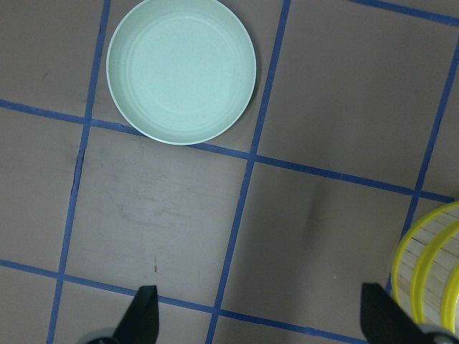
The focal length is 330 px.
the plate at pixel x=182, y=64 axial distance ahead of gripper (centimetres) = 32.2
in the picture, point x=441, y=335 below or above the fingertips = below
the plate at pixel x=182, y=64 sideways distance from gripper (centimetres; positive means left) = +8.1
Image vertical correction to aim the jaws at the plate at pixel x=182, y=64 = up
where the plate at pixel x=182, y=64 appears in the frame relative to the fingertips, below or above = above
